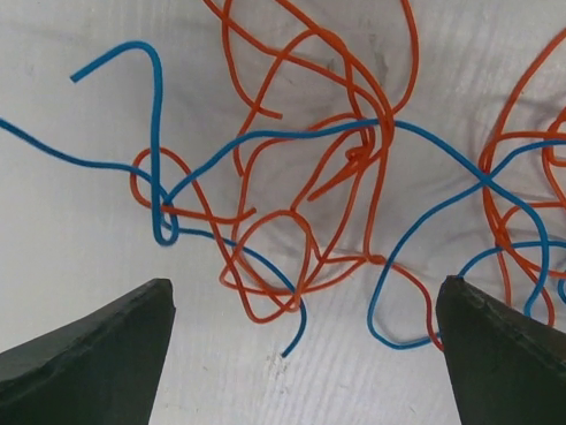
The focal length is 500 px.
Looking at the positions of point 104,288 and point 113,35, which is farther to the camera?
point 104,288

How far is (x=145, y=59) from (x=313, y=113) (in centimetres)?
5.5

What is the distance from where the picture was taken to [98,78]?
162mm

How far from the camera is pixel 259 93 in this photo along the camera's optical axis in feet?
0.52

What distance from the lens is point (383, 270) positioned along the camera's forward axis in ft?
0.58

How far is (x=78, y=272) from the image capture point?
0.19 metres

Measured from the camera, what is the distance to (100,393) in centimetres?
9.8

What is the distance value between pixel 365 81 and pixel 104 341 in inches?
4.16

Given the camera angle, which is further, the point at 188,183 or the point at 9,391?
the point at 188,183

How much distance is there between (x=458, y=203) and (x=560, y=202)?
0.03m

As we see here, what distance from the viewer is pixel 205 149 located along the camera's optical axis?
167 millimetres

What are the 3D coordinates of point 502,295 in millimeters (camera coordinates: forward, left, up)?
(177, -80, -30)

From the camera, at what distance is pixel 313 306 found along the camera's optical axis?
186 millimetres

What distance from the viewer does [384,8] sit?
146 mm

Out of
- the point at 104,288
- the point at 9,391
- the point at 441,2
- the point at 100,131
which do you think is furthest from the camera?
the point at 104,288

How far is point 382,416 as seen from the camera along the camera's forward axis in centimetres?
20.3

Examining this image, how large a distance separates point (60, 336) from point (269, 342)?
108mm

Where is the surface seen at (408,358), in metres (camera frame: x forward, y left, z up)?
(0.191, -0.049, -0.057)

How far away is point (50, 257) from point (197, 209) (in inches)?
2.44

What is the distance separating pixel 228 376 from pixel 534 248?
0.421 ft

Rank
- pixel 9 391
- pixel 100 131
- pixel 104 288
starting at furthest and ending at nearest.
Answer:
pixel 104 288 → pixel 100 131 → pixel 9 391

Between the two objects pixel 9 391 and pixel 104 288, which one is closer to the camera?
pixel 9 391

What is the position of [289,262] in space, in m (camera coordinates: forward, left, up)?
(0.180, -0.002, -0.018)
